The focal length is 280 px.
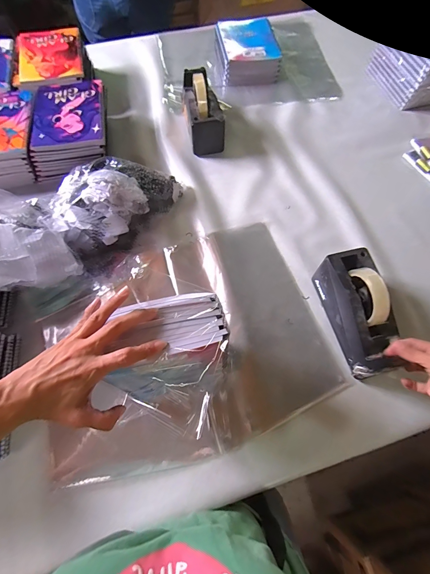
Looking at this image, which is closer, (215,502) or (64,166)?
(215,502)

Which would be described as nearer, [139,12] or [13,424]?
[13,424]

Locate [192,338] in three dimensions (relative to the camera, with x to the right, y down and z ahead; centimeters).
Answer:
(-2.5, 5.8, 31.9)

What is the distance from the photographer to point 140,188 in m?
0.545

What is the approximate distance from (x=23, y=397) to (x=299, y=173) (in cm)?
66.8

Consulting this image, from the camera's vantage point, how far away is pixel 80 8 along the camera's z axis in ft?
3.560

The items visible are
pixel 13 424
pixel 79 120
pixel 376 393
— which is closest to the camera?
pixel 13 424

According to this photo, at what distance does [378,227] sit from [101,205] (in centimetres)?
59.6

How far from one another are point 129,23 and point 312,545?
79.85 inches

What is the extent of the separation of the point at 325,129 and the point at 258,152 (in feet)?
0.649

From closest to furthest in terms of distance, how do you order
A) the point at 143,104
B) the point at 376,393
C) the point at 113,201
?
the point at 376,393, the point at 113,201, the point at 143,104

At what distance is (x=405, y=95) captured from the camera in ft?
2.385

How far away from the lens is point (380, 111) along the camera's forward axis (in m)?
0.749

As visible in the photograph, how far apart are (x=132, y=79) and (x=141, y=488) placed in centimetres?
98.1

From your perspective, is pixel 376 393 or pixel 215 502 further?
pixel 376 393

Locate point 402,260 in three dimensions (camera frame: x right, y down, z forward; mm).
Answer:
(401, -56, 603)

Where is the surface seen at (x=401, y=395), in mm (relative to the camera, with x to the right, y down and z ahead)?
(296, 171, 447)

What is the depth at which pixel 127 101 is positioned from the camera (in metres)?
0.769

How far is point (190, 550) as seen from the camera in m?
0.242

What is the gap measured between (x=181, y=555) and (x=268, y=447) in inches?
9.14

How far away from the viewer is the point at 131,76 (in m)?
0.808

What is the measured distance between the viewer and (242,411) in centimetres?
46.3

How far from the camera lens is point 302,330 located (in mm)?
516
